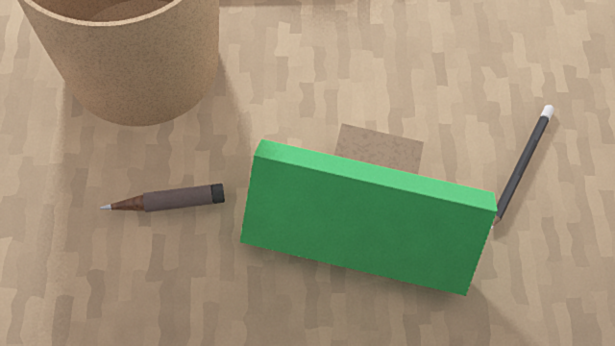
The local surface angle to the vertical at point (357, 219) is 37°.
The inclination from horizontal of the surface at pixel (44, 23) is 89°.
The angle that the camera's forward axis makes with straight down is 25°.
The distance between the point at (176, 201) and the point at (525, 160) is 27 cm.
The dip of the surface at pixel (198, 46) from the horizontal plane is 87°.
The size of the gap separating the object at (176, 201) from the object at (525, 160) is 20 cm.
